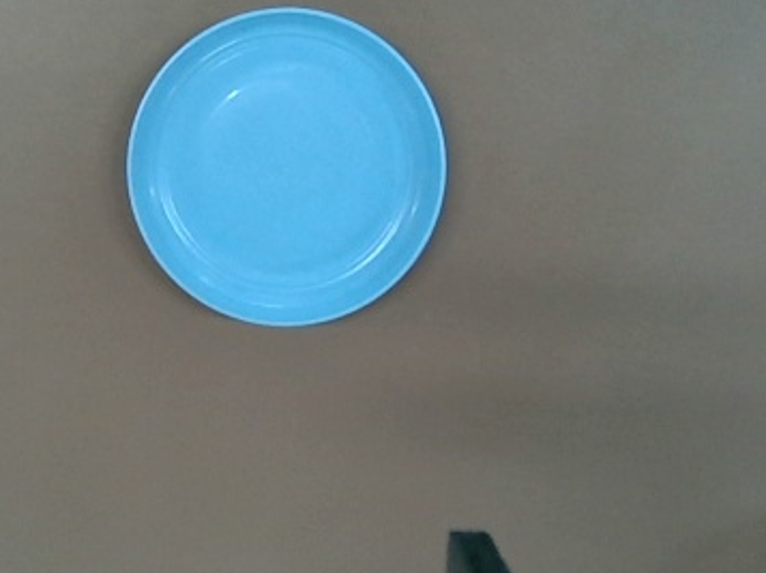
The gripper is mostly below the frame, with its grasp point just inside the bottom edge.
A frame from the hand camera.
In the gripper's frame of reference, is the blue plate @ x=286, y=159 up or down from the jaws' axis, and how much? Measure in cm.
7.3 centimetres up.
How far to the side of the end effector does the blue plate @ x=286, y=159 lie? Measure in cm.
2.8 centimetres to the right.
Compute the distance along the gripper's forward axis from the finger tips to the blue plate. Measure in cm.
38.1 centimetres.
